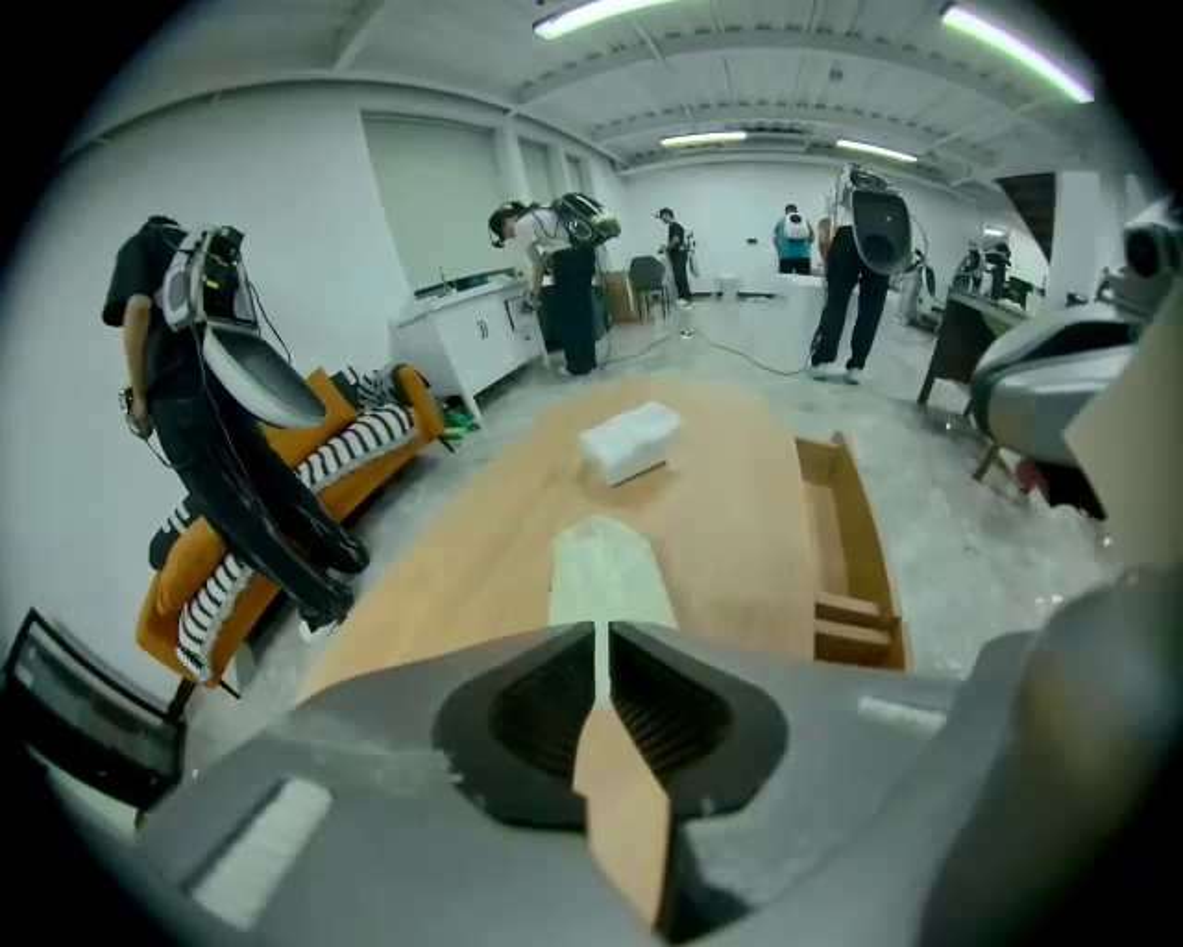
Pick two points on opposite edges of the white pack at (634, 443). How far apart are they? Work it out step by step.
Physical span ~ 8.2 cm
Edge pixels: (621, 415), (647, 470)
Span in the image = sqrt((647 - 621)**2 + (470 - 415)**2) = 61 px
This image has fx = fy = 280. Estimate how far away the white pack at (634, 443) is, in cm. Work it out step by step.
Distance from the camera = focal length * physical span / span in the image = 280 * 8.2 / 61 = 37.6 cm
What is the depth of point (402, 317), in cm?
138.2
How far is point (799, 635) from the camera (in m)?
0.196
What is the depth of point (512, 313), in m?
1.824
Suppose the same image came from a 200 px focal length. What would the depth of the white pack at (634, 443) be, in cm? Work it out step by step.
Distance from the camera = focal length * physical span / span in the image = 200 * 8.2 / 61 = 26.9 cm
